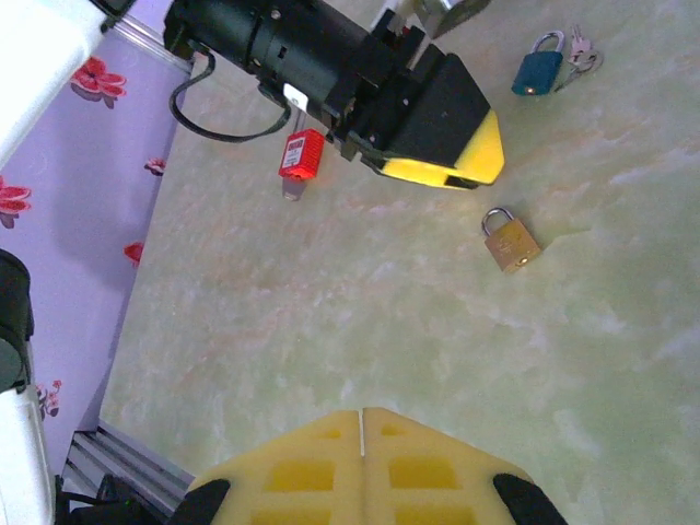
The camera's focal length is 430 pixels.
Reading the picture downward from its upper edge, which comes last, the brass padlock at [511, 245] or the key at [582, 44]? Answer: The brass padlock.
To centre the blue padlock at [540, 66] by extending the frame, which side should I extend, left or right? Answer: Right.
